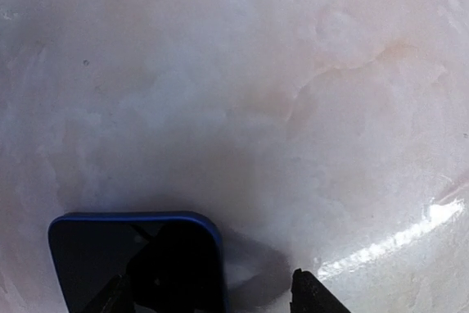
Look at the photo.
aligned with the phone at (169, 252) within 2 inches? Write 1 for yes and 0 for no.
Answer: 1
